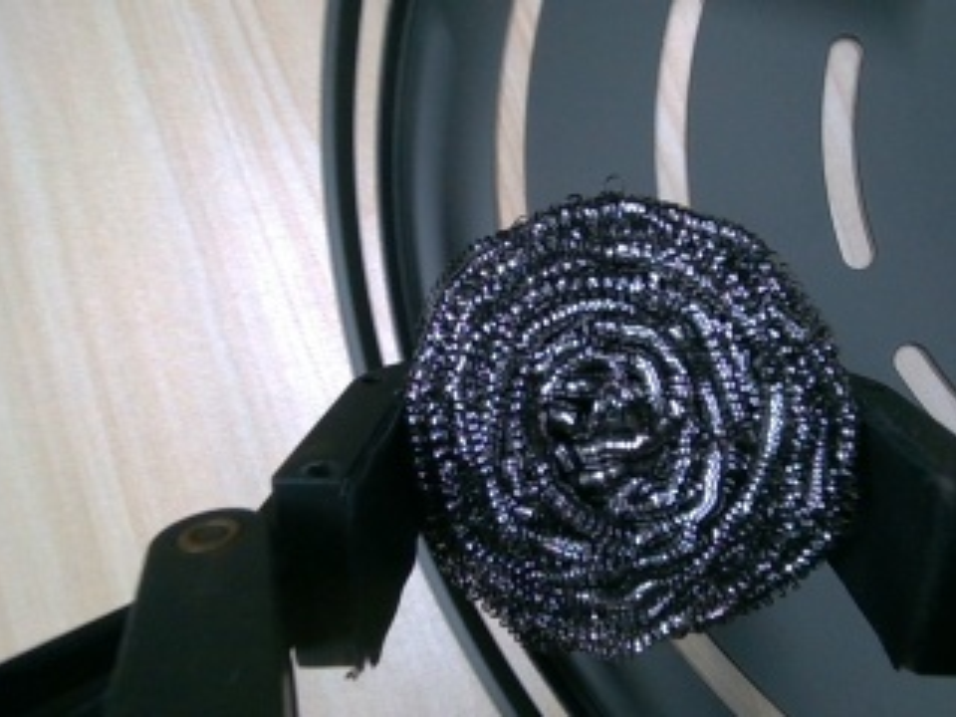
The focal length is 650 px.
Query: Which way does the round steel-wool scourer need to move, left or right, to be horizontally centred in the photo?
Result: Left
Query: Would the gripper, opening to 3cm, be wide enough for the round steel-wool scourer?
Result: No
